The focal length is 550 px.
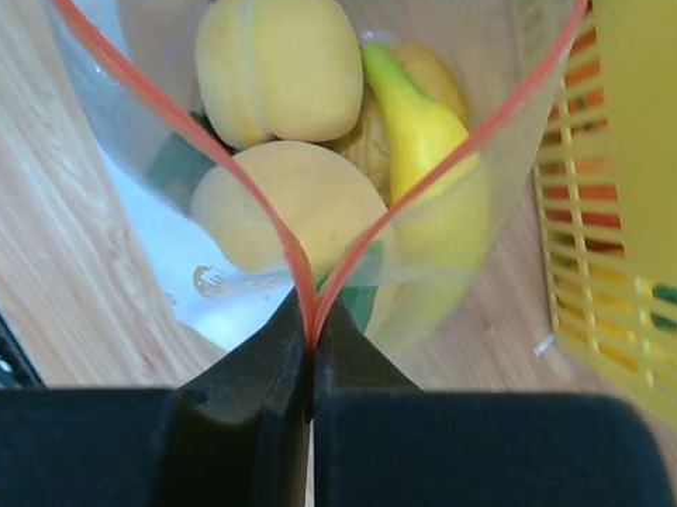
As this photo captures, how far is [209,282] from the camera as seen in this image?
0.161 m

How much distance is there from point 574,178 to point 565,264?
0.062 m

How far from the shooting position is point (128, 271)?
0.340 metres

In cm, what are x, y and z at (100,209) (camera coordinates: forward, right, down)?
(33.5, -14.6, -2.8)

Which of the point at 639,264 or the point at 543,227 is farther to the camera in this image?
the point at 543,227

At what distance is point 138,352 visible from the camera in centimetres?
34.4

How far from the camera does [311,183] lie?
0.548ft

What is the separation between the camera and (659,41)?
0.214 meters

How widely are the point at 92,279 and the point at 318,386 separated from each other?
0.970 ft

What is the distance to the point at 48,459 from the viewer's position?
0.103 ft

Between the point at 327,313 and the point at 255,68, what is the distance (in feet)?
0.334

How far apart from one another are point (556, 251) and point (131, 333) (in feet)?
0.886

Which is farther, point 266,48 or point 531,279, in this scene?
point 531,279

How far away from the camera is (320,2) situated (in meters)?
0.193

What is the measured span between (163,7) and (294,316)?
11.40 inches

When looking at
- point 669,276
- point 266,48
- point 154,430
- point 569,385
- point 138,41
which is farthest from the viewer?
point 569,385

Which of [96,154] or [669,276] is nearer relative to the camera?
[669,276]

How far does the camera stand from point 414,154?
0.191 metres

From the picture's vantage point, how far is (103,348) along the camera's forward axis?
0.341m

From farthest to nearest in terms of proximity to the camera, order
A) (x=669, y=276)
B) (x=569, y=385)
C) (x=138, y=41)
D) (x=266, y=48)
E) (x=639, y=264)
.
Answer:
(x=569, y=385), (x=138, y=41), (x=639, y=264), (x=669, y=276), (x=266, y=48)

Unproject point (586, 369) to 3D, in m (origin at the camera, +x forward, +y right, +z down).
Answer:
(0.389, 0.175, 0.082)

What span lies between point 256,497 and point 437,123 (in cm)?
15.8

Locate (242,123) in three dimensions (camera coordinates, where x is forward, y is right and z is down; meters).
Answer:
(0.187, -0.033, -0.045)
